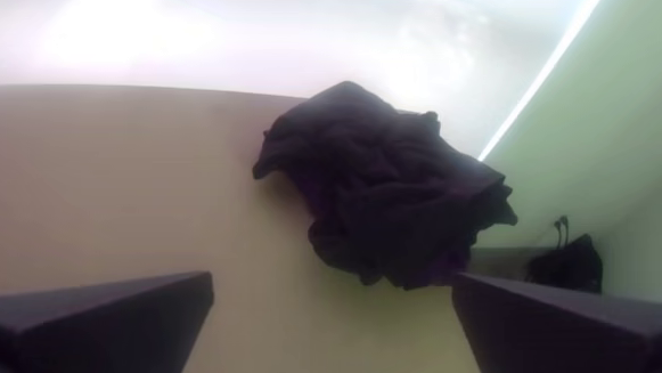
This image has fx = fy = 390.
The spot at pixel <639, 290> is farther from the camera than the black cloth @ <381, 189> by 33.3 in.
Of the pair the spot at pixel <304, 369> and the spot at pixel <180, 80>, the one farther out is the spot at pixel <180, 80>.
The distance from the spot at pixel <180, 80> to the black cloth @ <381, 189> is 18.2 in.
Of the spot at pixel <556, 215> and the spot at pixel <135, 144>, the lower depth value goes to the spot at pixel <135, 144>.
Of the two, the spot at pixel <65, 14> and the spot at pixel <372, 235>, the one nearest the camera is the spot at pixel <372, 235>.
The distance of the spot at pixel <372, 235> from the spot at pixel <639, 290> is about 62.2 in.
